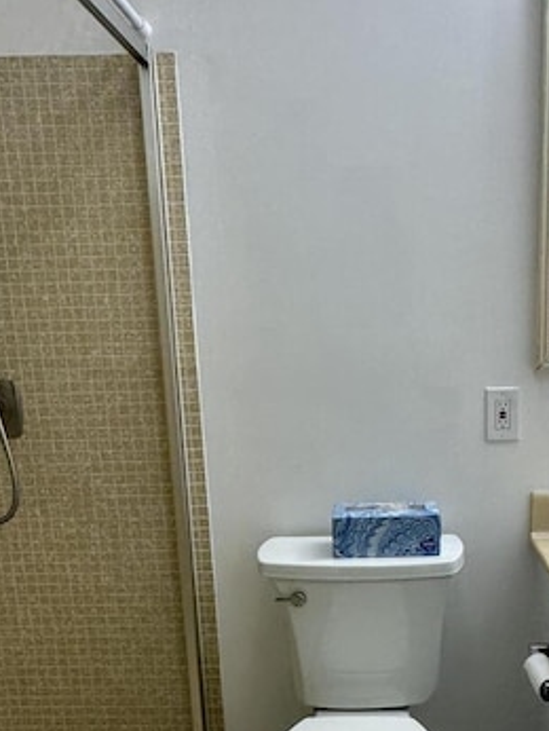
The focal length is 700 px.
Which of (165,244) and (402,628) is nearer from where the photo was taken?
(402,628)

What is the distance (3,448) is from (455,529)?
40.7 inches

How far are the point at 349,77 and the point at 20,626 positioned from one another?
1.44 meters

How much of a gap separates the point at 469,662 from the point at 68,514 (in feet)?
3.31

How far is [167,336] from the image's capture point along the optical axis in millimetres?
1634

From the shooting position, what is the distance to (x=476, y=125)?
154 cm

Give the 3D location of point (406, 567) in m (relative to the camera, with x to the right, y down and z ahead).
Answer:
(0.27, 0.42, 1.37)

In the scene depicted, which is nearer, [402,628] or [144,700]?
[402,628]

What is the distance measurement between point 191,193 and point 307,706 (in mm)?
1160

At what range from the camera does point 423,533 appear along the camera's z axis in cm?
138

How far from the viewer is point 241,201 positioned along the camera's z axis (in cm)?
163

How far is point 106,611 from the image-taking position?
1683 mm

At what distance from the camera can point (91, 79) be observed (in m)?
1.68

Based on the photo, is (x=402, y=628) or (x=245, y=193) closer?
(x=402, y=628)

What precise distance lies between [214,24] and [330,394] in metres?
0.78

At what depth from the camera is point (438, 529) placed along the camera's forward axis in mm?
1376

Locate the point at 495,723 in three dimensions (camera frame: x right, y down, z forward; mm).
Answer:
(540, 884, 1533)

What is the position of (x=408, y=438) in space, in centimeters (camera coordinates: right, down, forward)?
(31, 18, 157)

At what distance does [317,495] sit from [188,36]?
3.25ft

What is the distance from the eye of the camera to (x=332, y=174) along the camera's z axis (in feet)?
5.22

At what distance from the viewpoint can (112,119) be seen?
5.49ft
